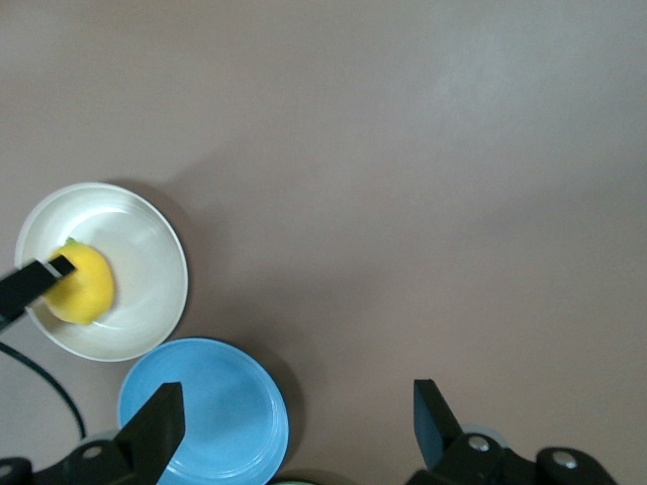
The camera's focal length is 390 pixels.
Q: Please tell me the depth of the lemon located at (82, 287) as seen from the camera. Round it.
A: ~41 centimeters
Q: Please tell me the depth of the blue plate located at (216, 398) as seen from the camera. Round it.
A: ~44 centimeters
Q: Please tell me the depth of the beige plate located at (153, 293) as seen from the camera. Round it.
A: ~43 centimeters
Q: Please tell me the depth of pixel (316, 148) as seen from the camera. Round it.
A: ~40 centimeters
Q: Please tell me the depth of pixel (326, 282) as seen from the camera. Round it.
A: ~42 centimeters
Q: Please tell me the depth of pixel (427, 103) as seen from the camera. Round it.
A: ~39 centimeters
